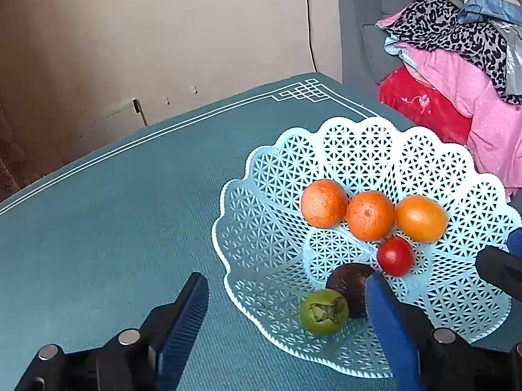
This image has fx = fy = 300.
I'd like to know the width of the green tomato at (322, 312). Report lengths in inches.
1.1
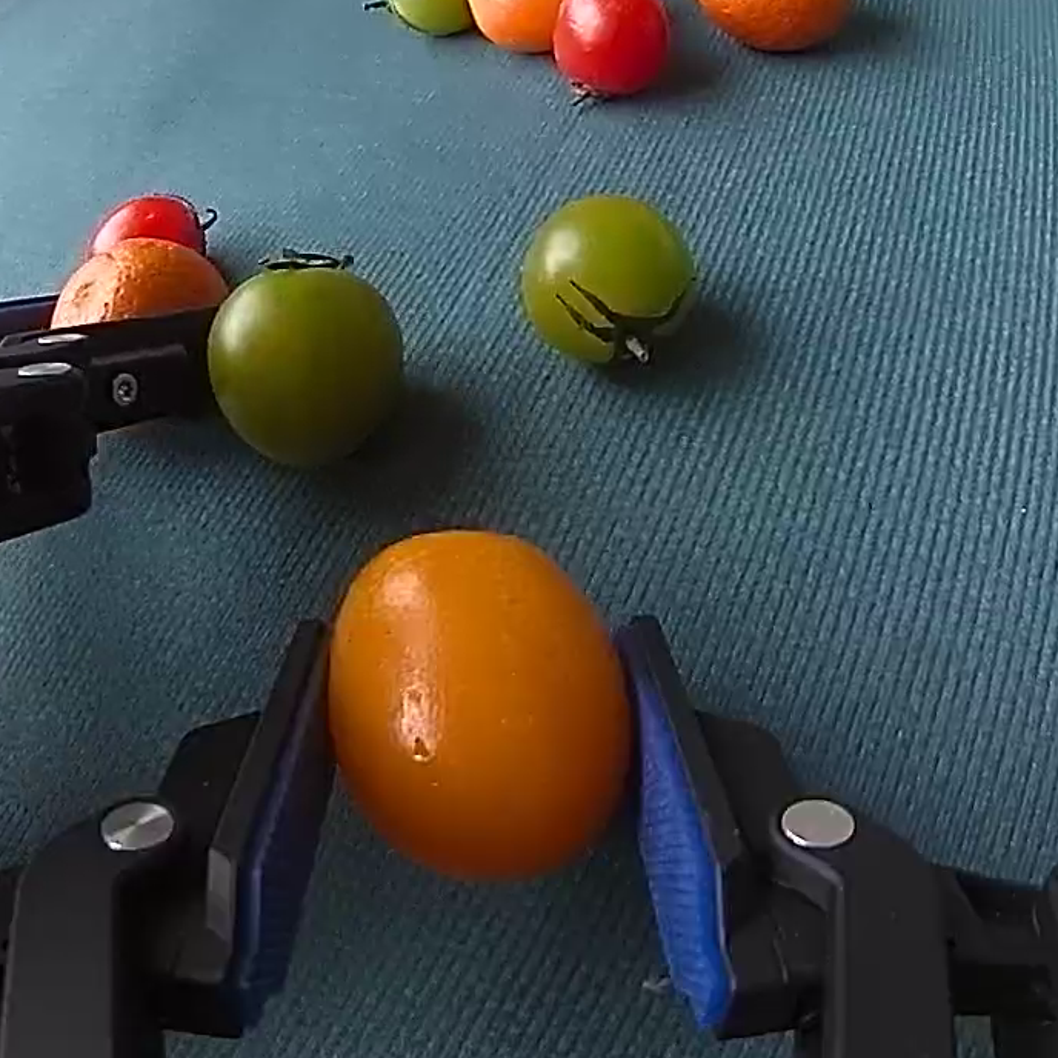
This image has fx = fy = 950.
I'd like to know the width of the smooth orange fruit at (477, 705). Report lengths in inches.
1.4
